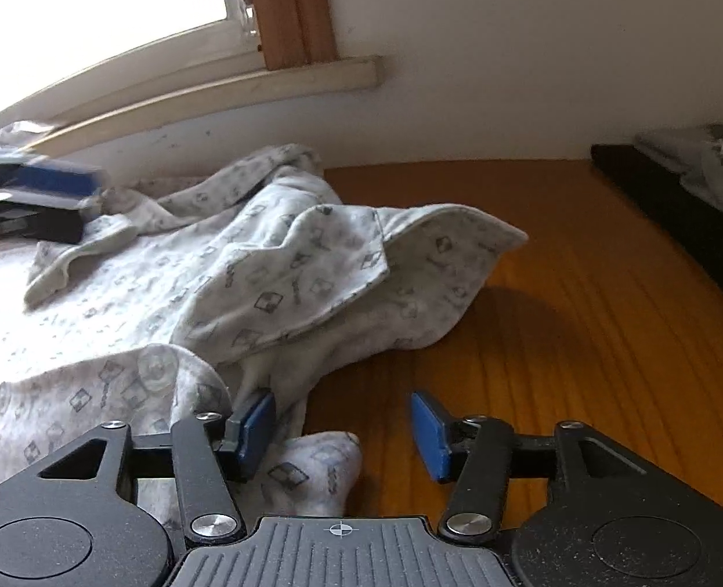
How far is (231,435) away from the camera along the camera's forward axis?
0.333 feet

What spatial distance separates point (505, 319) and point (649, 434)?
3.79 inches

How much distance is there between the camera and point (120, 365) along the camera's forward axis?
5.71 inches

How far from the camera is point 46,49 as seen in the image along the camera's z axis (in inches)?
18.61

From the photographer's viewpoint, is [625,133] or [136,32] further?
[136,32]

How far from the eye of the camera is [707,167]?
0.27 metres

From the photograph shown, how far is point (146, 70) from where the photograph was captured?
1.572 ft

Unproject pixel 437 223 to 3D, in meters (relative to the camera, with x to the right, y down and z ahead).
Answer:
(0.032, -0.030, 0.181)

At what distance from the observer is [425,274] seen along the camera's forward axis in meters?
0.20

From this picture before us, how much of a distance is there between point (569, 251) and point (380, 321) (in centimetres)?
15.4

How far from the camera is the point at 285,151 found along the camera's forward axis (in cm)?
35.8

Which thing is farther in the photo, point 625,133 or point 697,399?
point 625,133

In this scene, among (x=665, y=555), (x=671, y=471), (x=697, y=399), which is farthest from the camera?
(x=697, y=399)

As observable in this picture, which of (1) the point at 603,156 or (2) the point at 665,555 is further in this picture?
(1) the point at 603,156

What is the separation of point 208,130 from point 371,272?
14.10 inches

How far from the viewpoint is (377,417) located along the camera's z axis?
176 millimetres

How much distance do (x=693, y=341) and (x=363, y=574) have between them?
0.731 feet

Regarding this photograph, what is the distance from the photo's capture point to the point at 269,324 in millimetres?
152

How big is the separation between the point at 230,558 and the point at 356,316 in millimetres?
132

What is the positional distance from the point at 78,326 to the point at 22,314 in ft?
0.29

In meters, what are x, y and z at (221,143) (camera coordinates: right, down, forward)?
(-0.150, -0.164, 0.437)

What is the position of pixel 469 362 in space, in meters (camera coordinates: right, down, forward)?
(0.050, 0.032, 0.197)

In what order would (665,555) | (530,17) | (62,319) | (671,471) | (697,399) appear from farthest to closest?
(530,17) > (62,319) > (697,399) > (671,471) > (665,555)
